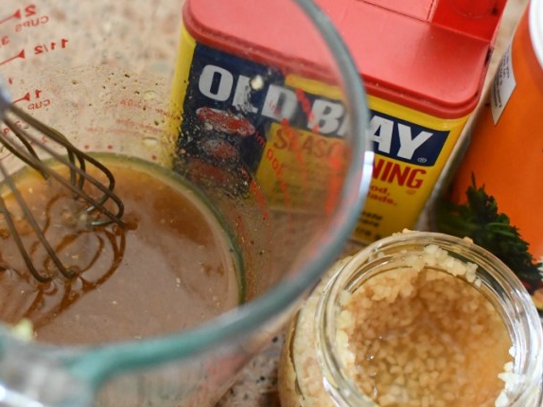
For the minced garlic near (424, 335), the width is 5.9 cm.
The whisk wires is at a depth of 49.2 cm.
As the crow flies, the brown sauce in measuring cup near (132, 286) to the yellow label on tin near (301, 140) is 8.0 cm.
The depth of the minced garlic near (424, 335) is 51.0 cm.
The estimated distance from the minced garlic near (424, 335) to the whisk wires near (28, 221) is 13.9 cm.
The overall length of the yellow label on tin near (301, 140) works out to 8.9 cm.
